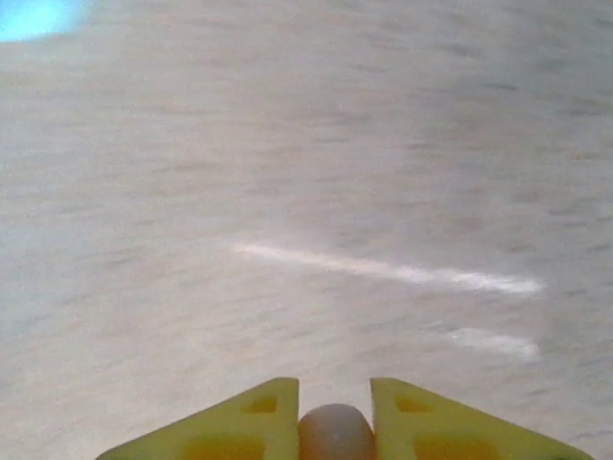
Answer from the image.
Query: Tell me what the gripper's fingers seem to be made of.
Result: They seem to be made of plastic.
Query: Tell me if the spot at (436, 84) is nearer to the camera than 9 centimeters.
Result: nope
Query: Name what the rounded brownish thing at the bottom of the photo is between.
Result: The two gripper fingers
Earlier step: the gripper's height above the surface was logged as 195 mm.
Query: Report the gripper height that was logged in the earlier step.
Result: 195 mm
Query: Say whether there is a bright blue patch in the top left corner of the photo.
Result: Yes, there is a bright blue patch in the top left corner.
